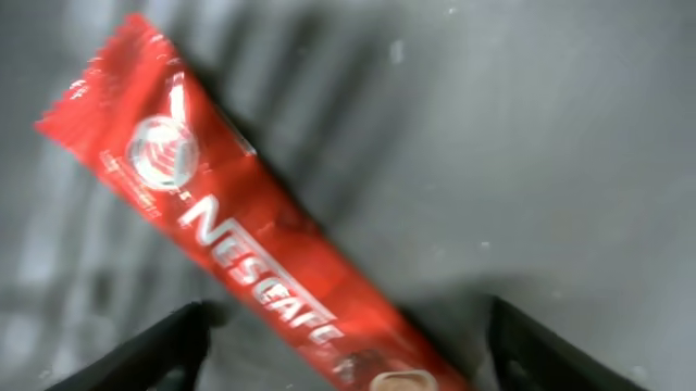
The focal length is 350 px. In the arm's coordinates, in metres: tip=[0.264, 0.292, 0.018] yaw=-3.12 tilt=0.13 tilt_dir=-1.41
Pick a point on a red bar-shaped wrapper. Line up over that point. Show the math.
Red bar-shaped wrapper: at (134, 118)
Where the gripper would land: (344, 320)
Offset right in the picture ≈ -0.044 m
Offset up in the picture ≈ 0.054 m
Picture right, in the arm's axes = (cos(yaw), sin(yaw)) = (cos(-3.12), sin(-3.12)) = (-1.000, -0.022)
Picture up, in the arm's axes = (-sin(yaw), cos(yaw)) = (0.022, -1.000)
Move = offset right * picture right + offset up * picture up = -0.044 * (-1.000, -0.022) + 0.054 * (0.022, -1.000) = (0.045, -0.053) m
Goal = tip + move = (0.264, 0.292) + (0.045, -0.053) = (0.309, 0.239) m
Distance to move = sqrt(0.045^2 + (-0.053)^2) = 0.070 m
Lined up already (within 0.02 m)? 0.070 >= 0.02, so no
